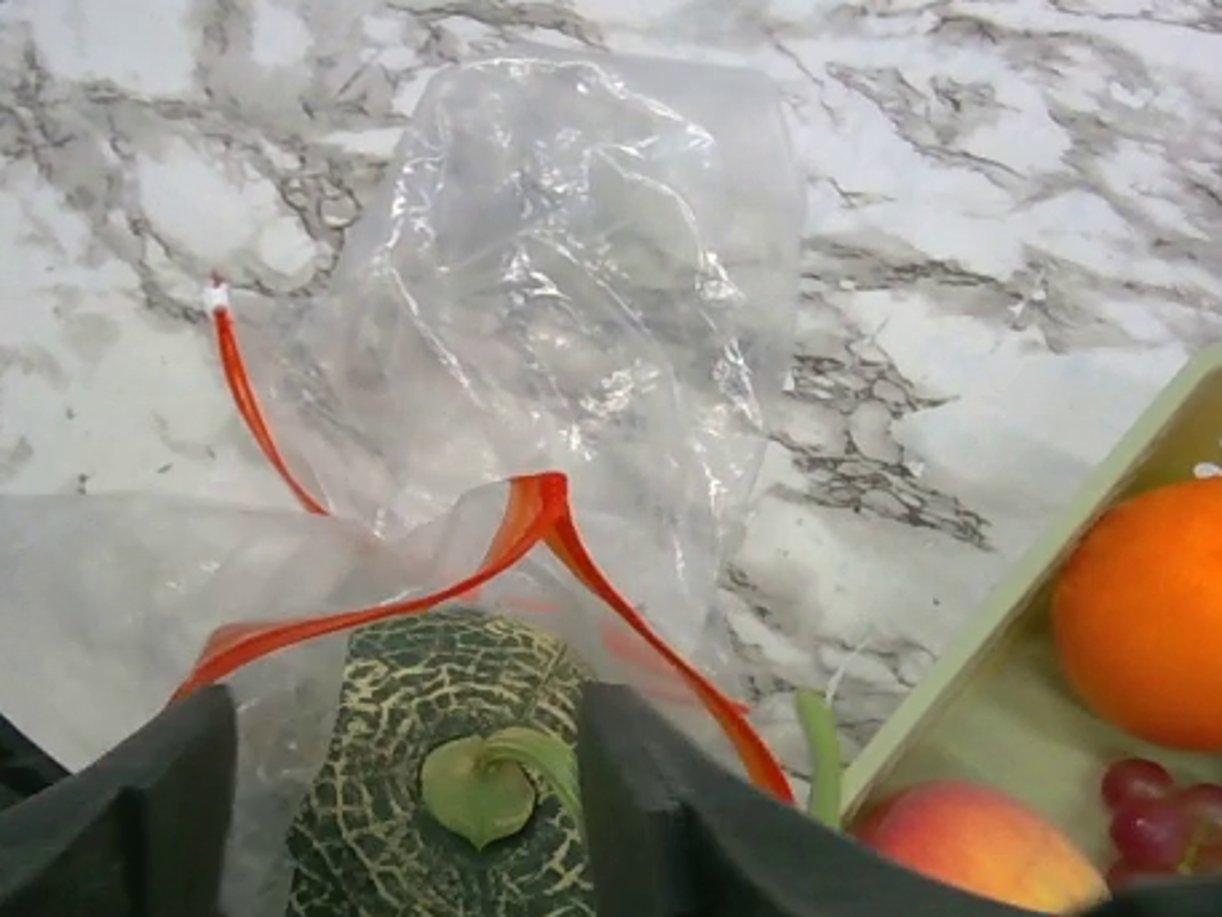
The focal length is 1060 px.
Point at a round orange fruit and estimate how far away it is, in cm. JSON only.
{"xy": [1177, 610], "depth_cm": 26.1}
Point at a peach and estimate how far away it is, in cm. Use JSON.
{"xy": [963, 835], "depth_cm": 25.2}
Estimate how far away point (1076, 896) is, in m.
0.245
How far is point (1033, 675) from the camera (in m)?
0.323
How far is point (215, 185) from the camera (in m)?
0.469
